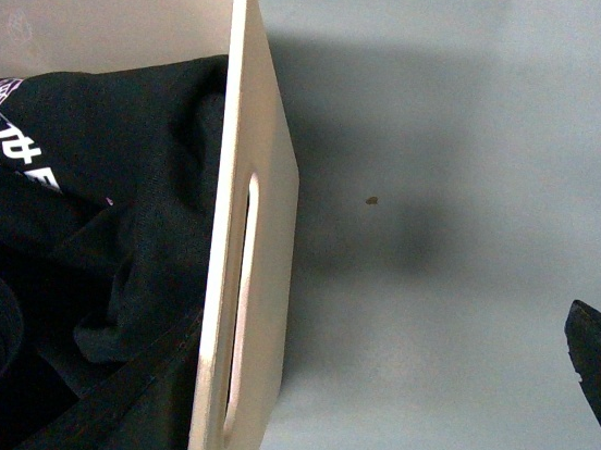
Query: Could you tell me how far to the left or right the garment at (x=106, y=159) is from the fingers?
A: left by 5.5 inches
B: right by 5.5 inches
Result: A
